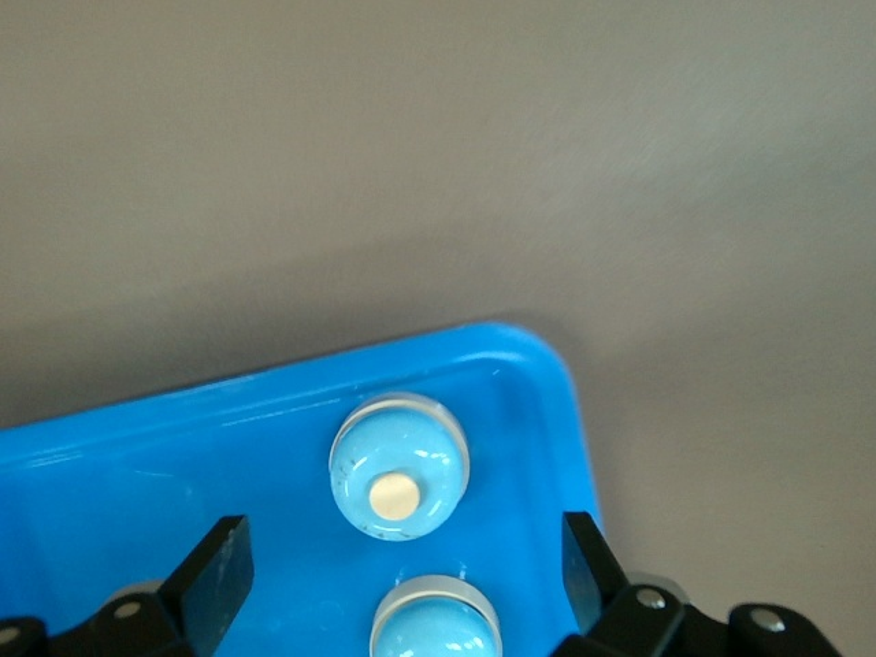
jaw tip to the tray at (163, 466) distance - 0.152 metres
